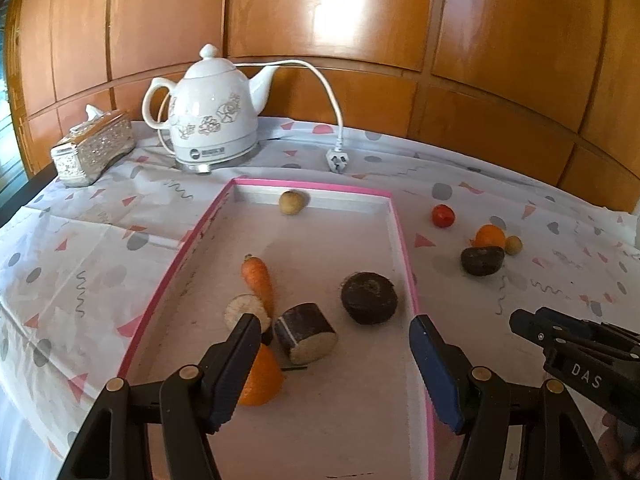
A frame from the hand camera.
the dark round fruit @ 369,299 grasp width: 4 centimeters
